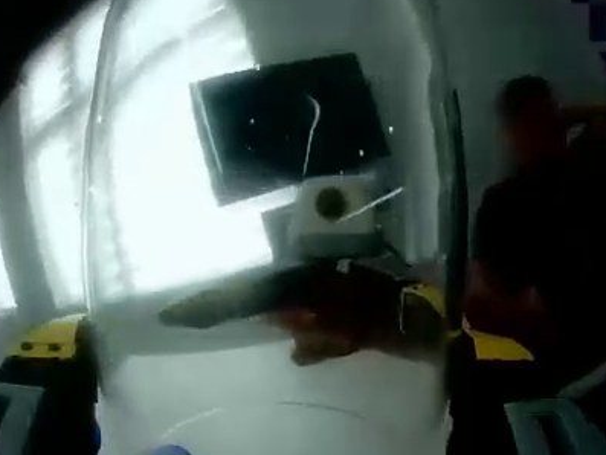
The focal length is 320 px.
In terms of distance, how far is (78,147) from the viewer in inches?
54.90

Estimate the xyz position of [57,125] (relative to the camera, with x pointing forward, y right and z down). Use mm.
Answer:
(1397, -1417, -548)

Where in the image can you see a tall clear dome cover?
(272, 16)

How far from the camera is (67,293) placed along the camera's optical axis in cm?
151.5

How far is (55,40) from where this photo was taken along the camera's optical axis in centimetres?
134.7

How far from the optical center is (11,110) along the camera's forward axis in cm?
143.6

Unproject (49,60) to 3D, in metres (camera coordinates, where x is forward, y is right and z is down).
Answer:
(1.363, -1.603, -1.014)

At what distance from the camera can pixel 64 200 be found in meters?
1.44

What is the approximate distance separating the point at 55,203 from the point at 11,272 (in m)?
0.82

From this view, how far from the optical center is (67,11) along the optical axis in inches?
51.76

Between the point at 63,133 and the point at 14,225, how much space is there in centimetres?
80.4

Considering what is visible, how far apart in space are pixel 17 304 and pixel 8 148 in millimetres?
1130

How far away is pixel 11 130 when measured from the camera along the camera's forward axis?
1.45 metres

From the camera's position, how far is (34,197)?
147.3 cm

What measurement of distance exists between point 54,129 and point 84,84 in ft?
1.10
